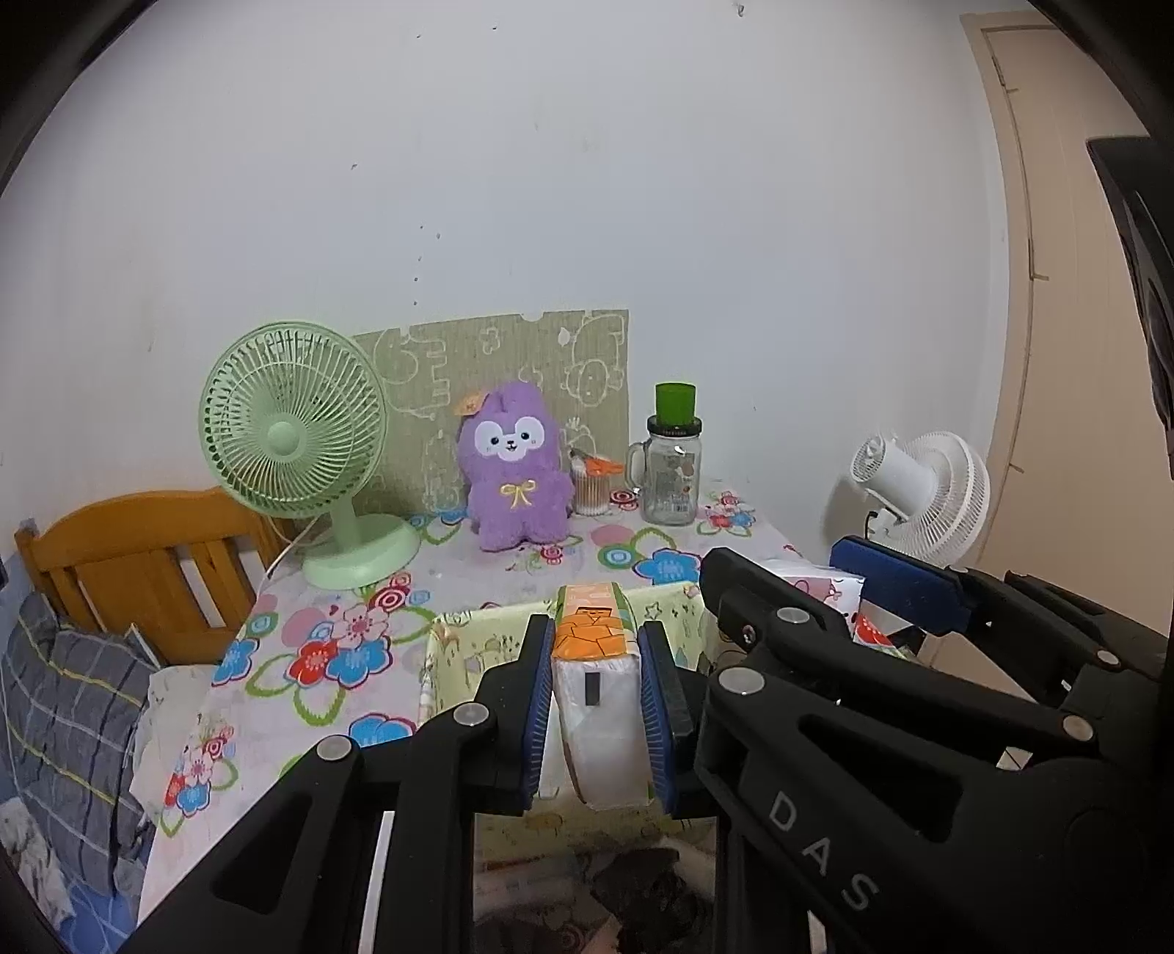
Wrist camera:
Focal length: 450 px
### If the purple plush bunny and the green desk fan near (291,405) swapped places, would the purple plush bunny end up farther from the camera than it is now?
no

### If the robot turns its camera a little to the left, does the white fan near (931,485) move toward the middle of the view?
no

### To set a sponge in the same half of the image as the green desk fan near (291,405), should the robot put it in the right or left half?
left

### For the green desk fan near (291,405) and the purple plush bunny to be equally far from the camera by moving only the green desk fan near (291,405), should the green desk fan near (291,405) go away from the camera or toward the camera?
away from the camera

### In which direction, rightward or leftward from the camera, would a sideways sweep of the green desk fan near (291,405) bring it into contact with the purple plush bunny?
rightward

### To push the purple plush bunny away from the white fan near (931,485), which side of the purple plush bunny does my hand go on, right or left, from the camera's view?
right

